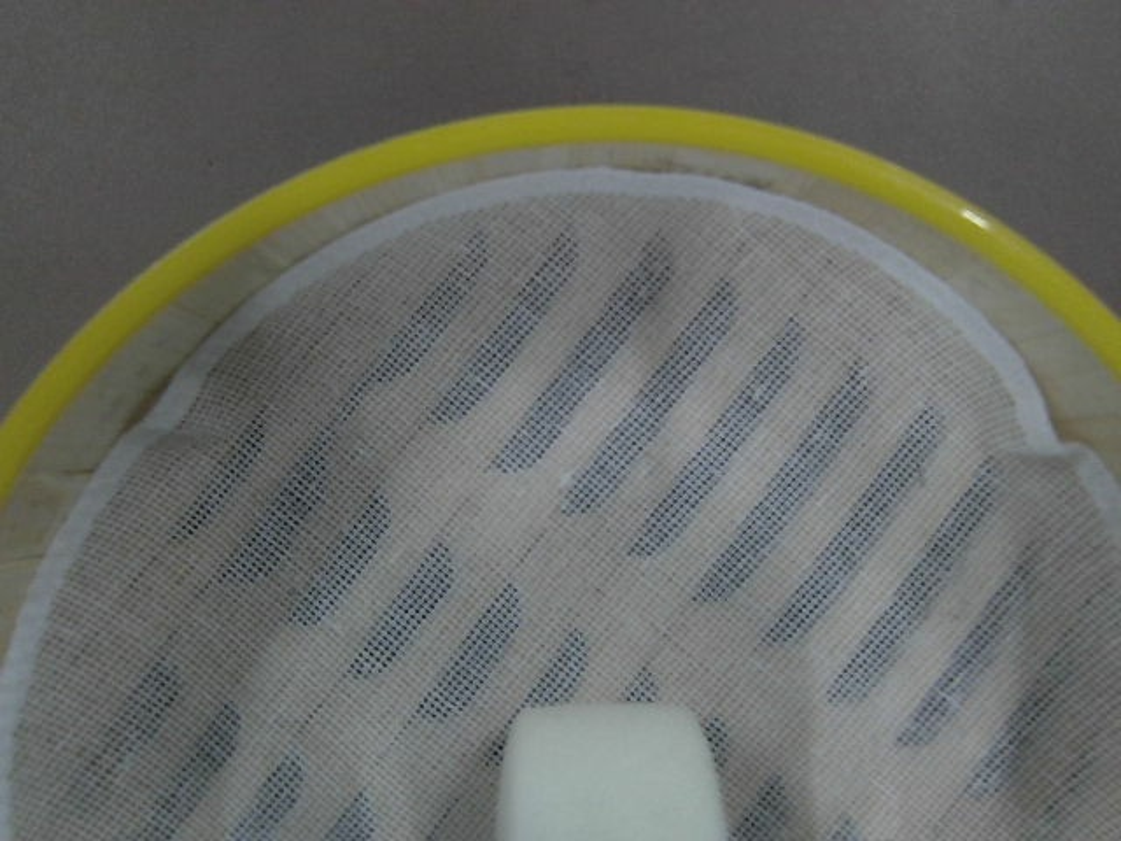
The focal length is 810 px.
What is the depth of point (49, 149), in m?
0.194
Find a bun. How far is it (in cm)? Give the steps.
Location: (613, 775)
Endpoints: (501, 771), (715, 771)
Apparent span = 715 − 501 = 214 px
Actual span ≈ 3.3 cm
Depth = focal length × actual span ÷ apparent span = 810 × 3.3 ÷ 214 = 12.5 cm
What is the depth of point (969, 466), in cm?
16.7
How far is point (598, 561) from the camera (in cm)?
16.8
